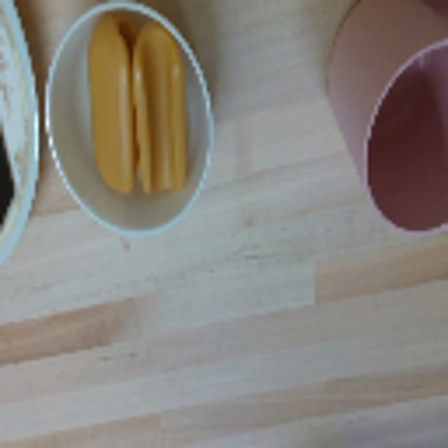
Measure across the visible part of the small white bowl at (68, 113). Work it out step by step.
Actual size ≈ 11.1 cm
Edge pixels: (47, 120), (211, 120)
Apparent size = 211 - 47 = 164 px
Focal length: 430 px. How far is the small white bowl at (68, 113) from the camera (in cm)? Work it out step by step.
Distance from the camera = focal length · actual size / apparent size = 430 · 11.1 / 164 = 29.1 cm
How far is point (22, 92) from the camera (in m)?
0.305
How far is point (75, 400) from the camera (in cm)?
42.2
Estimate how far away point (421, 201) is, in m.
0.263
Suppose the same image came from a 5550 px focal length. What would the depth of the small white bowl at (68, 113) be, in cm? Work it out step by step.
Distance from the camera = focal length · actual size / apparent size = 5550 · 11.1 / 164 = 375.6 cm
